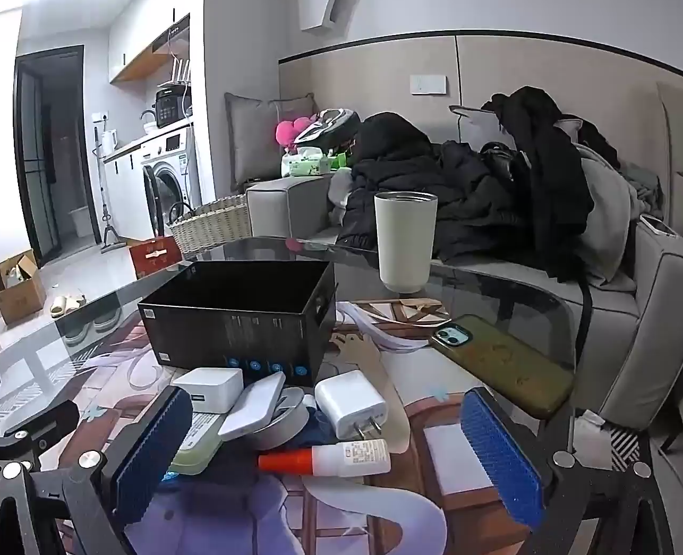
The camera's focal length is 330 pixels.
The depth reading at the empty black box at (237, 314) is 25.2 cm.
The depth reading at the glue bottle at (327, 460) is 17.9 cm.
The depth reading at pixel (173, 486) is 16.8 cm.
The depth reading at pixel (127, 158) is 202.5 cm.
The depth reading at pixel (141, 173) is 194.1 cm.
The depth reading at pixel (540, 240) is 66.8 cm.
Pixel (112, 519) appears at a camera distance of 4.0 cm.
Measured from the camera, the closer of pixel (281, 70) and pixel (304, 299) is pixel (304, 299).
